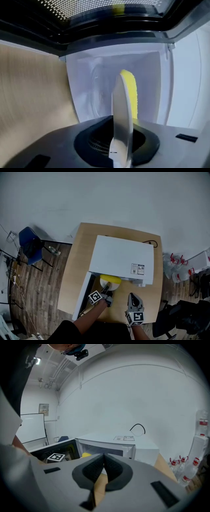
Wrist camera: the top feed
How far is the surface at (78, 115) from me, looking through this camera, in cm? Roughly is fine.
Close to 16 centimetres.
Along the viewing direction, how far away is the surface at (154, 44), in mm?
Maybe 92 millimetres.
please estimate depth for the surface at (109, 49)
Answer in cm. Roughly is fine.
Depth: 12 centimetres.
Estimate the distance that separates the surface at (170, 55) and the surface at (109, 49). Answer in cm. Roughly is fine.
It's about 12 centimetres.
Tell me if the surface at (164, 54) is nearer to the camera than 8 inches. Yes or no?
yes
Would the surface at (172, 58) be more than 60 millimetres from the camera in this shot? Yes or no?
yes
